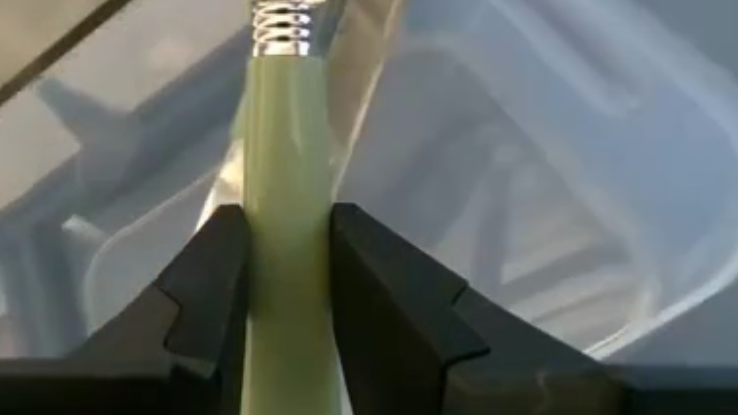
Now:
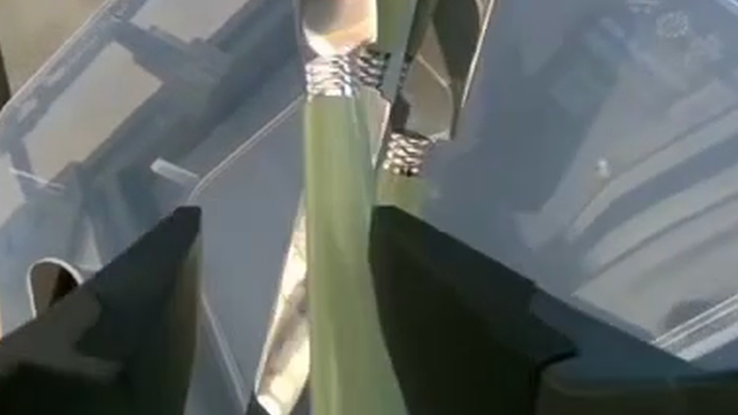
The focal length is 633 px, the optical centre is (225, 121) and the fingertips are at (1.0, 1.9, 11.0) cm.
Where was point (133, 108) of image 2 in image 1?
[53, 166]
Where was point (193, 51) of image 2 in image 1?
[116, 120]
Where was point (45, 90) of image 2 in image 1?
out of view
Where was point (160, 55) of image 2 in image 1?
[84, 119]
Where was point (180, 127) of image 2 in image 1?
[96, 188]
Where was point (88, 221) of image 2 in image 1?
out of view
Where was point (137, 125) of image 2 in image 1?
[56, 182]
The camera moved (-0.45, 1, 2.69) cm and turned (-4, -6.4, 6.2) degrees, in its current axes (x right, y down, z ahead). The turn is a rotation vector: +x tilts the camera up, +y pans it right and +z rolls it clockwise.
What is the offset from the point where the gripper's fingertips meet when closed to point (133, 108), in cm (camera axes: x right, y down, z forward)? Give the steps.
Match in image 1: (53, 166)
Lens distortion: small
Corrected for the turn = (53, 166) rotated by (4, 6.4, -6.2) degrees = (131, 135)
Disparity in y = 135 - 108 = 27 px
Pixels from centre = 135 - 121 = 14 px
Depth = (focal length * move down - pixels from centre * move ahead) / disparity = (633 * 1 - 14 * 2.69) / 27 = (633 - 37.66) / 27 = 595.34 / 27 = 22.0 cm
Right of the camera = (x - centre x) * depth / focal length = (133 - 225) * 22.0 / 633 = -3.2 cm
Down from the camera = (y - centre y) * depth / focal length = (108 - 121) * 22.0 / 633 = -0.5 cm
Offset = (right, down, depth) - fingertips = (-3.2, -0.5, 22.0) - (1.0, 1.9, 11.0) = (-4.2, -2.4, 11.0) cm
Is that point where the fingertips would close? no
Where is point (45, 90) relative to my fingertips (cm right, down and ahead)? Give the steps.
Match in image 1: out of view, so can't triangulate
Depth by eye ~ 20.0 cm
Right of the camera = (x - centre x) * depth / focal length = (45 - 225) * 20.0 / 633 = -5.7 cm
Down from the camera = (y - centre y) * depth / focal length = (90 - 121) * 20.0 / 633 = -1.0 cm
Offset = (right, down, depth) - fingertips = (-5.7, -1.0, 20.0) - (1.0, 1.9, 11.0) = (-6.7, -2.9, 9.0) cm
Is that point where the fingertips would close? no
